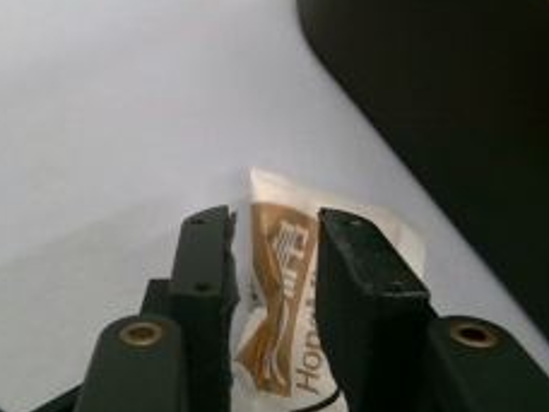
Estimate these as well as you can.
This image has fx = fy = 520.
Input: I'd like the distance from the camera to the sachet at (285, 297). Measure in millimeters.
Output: Maybe 119 millimeters.
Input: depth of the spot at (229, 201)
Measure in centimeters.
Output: It's roughly 13.5 centimeters from the lens.
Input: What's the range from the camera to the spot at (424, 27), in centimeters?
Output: Maybe 12.1 centimeters.
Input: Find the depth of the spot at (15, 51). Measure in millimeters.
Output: Roughly 139 millimeters from the viewpoint.
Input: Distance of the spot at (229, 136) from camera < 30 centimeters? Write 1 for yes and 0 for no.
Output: 1
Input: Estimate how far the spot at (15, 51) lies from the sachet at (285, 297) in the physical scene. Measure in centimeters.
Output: 9.9 centimeters or so.
